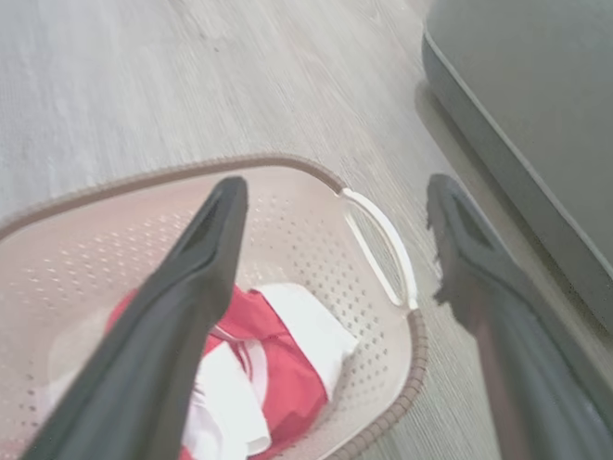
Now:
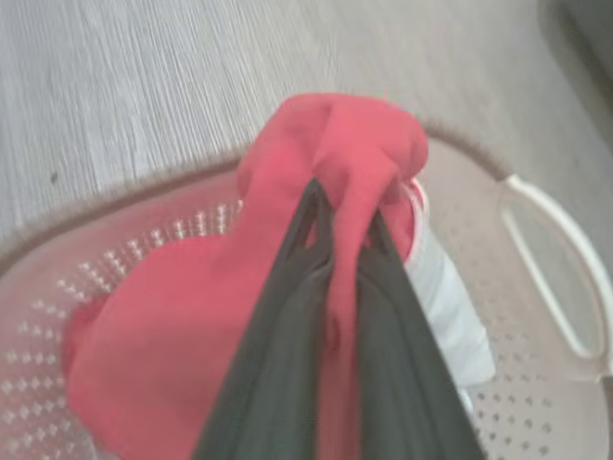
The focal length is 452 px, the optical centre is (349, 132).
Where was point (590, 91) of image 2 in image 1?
[461, 153]
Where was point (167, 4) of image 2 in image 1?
[120, 98]
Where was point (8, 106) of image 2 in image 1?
out of view
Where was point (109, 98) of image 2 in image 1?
[70, 165]
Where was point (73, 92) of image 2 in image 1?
[42, 161]
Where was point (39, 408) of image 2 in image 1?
[7, 354]
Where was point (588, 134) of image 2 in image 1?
[459, 184]
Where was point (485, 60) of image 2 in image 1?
[375, 133]
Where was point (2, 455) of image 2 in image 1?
out of view
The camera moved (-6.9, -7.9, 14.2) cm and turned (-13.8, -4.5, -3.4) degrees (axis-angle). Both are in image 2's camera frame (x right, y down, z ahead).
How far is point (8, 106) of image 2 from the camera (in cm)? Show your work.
In image 1: out of view, so can't triangulate
Estimated depth ≈ 38.3 cm
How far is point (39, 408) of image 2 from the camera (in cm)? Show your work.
In image 1: (7, 354)
Lens distortion: too large to triangulate
Estimated depth ≈ 23.1 cm
